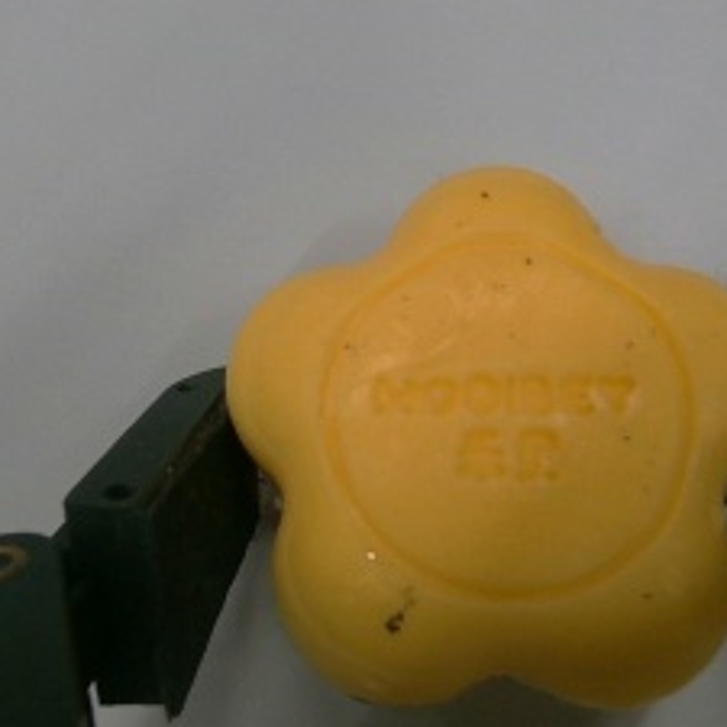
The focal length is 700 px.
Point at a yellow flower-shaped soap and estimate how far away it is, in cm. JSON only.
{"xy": [502, 386], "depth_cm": 6.7}
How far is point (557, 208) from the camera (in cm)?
7.3
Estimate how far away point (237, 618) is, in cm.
9.4
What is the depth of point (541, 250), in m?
0.069
